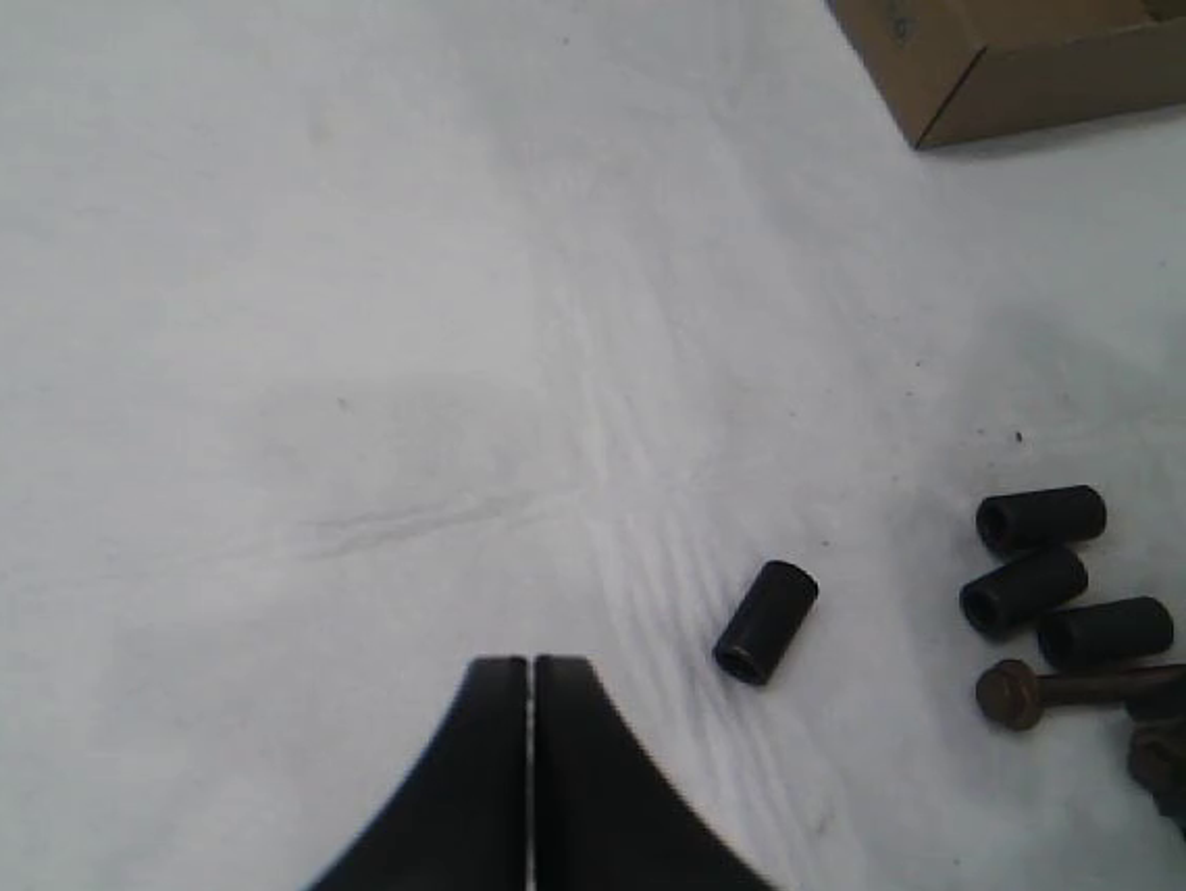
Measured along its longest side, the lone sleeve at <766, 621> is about four centimetres.
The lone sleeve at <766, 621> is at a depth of twenty-nine centimetres.
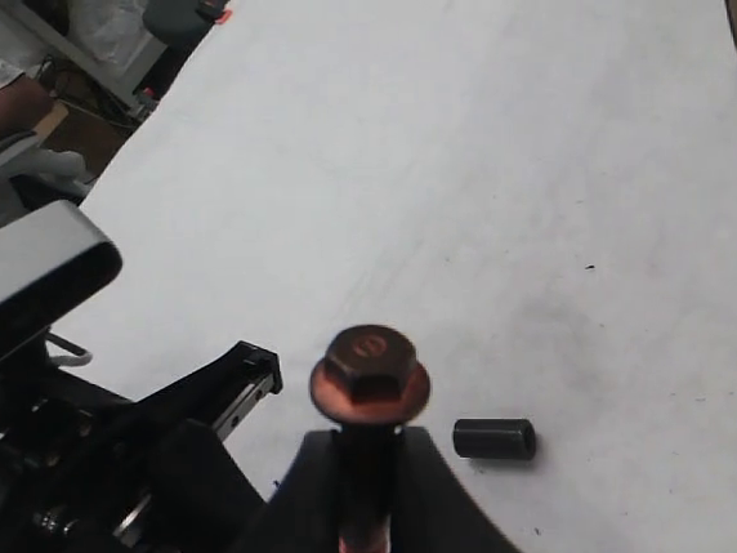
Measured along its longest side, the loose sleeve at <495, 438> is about four centimetres.
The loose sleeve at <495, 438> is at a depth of twenty-eight centimetres.
